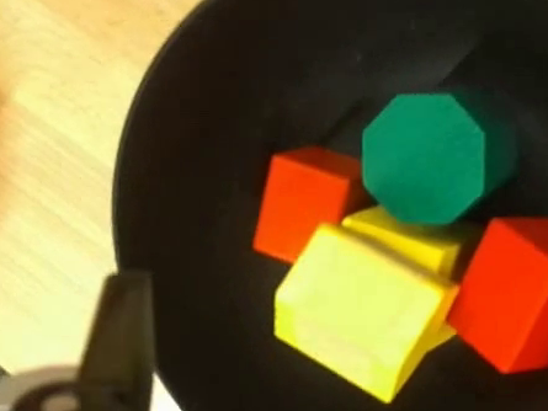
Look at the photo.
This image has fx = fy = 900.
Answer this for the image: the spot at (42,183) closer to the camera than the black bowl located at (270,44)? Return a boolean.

False

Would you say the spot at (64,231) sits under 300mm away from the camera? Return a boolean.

False

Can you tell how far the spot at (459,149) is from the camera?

256mm

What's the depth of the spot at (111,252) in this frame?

376mm

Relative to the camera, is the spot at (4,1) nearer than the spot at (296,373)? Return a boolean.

False

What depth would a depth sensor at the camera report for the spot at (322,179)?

281mm

